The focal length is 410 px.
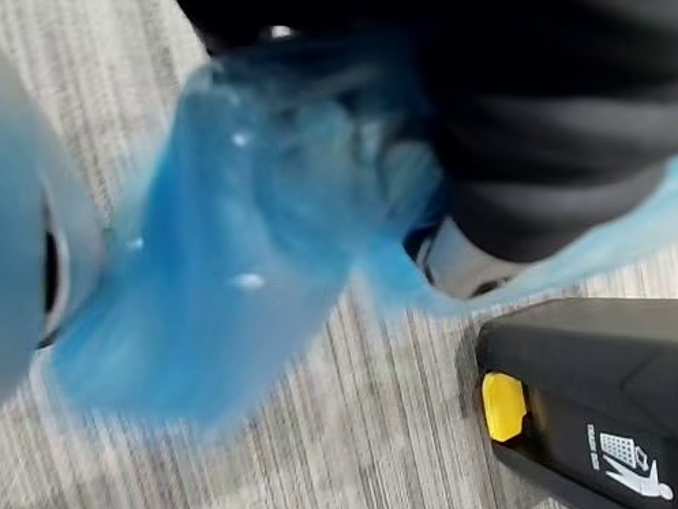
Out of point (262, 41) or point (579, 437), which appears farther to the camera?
point (579, 437)

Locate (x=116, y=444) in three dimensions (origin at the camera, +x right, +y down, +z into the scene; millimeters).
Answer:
(-261, 225, 518)

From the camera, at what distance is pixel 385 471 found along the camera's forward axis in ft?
2.159

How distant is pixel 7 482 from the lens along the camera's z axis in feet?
1.574

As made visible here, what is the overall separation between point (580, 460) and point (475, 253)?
0.622m

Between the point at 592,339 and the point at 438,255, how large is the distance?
0.555m

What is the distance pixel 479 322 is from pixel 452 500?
0.311 meters

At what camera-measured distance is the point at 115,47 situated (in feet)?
1.707

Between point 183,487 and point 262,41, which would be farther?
point 183,487

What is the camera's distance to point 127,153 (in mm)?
523

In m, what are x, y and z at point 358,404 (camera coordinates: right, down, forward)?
(0.031, 0.233, 0.642)

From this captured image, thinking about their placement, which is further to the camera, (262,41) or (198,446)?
(198,446)

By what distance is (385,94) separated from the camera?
0.076 meters

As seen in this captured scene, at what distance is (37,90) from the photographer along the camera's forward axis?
491 mm

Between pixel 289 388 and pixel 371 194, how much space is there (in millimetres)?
554

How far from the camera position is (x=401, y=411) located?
0.672m

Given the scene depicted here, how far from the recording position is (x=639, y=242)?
0.354 feet

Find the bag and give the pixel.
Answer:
(223,299)
